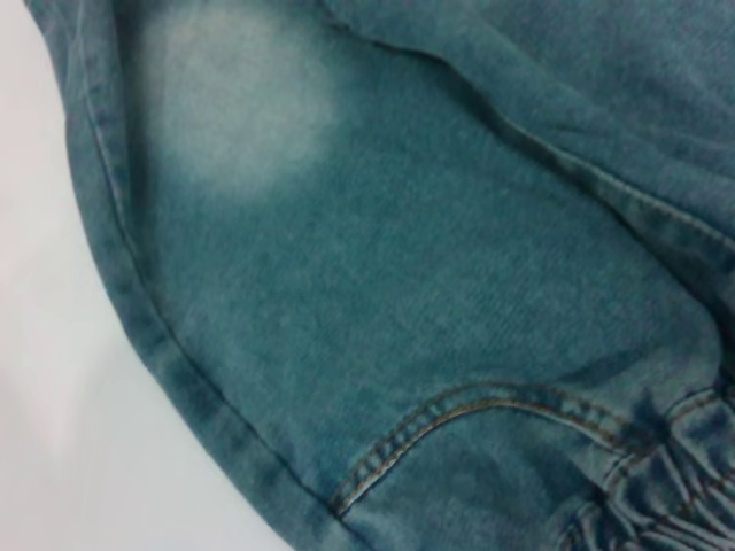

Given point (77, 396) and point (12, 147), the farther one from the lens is point (12, 147).
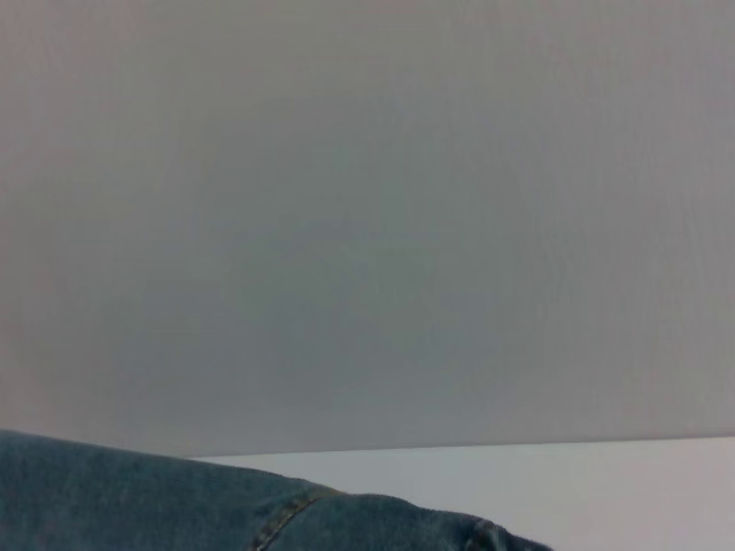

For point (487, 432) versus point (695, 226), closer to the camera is point (695, 226).
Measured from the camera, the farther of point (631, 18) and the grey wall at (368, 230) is the grey wall at (368, 230).
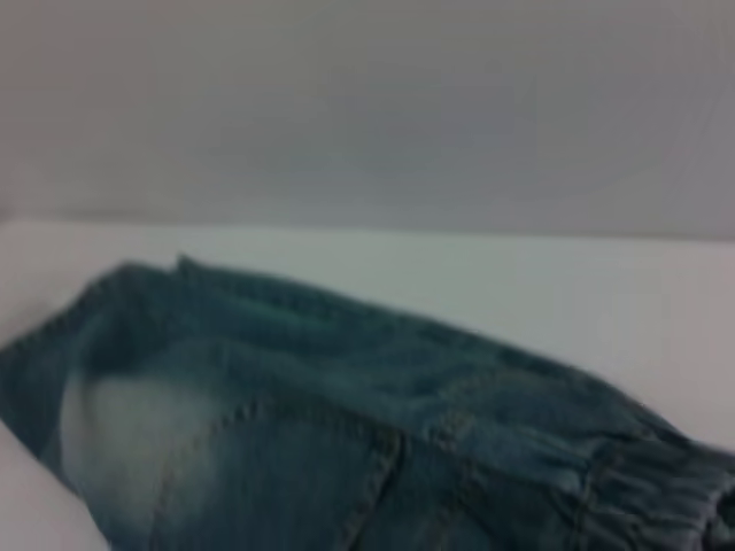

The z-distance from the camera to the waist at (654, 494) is 0.263 metres.
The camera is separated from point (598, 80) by 0.348 metres.
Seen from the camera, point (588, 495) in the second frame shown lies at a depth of 0.352 metres.
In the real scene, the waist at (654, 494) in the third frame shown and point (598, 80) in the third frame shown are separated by 0.198 metres, point to point.
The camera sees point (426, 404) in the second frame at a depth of 0.425 metres.
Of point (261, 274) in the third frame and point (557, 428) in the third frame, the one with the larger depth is point (261, 274) in the third frame.
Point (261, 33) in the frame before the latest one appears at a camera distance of 0.356 metres.
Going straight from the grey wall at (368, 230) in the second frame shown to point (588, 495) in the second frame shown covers 0.178 metres.
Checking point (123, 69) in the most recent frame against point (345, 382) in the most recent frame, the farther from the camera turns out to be point (123, 69) in the most recent frame.
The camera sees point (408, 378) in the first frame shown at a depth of 0.266 metres.
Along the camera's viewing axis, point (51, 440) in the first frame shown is 0.325 metres out.
